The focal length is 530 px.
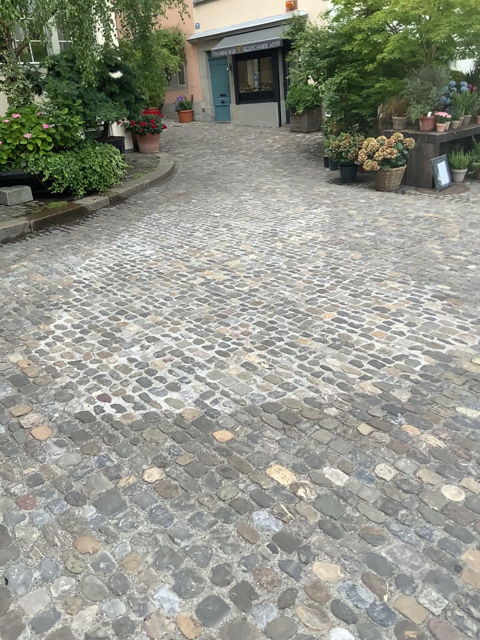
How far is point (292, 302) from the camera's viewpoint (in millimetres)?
3969

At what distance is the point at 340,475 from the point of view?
2211 millimetres

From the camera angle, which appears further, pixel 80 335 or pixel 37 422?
pixel 80 335

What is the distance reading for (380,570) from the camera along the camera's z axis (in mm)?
1779

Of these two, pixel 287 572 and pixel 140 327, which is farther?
pixel 140 327

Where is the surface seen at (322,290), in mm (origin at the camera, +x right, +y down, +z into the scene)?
(657, -181, 4184)

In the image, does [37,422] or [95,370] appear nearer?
[37,422]

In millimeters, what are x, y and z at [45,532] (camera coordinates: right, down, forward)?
(-716, 810, 1964)

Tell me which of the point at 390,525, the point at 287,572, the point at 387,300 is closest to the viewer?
the point at 287,572

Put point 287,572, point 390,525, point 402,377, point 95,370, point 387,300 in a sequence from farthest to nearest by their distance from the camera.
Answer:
point 387,300
point 95,370
point 402,377
point 390,525
point 287,572

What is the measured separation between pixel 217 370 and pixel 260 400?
1.32 ft

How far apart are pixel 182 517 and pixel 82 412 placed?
936mm

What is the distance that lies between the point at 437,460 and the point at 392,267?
8.54ft

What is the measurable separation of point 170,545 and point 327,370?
1.44 meters

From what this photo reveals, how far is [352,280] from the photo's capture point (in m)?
4.36

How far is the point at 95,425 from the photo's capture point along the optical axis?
102 inches

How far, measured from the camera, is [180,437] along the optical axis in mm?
2484

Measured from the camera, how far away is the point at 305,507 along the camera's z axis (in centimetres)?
205

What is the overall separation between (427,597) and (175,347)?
207cm

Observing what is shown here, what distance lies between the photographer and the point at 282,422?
2.58 metres

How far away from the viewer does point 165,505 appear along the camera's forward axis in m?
2.08

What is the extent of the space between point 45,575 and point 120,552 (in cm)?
25

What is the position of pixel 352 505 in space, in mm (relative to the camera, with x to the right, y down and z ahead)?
(439, 742, 2055)
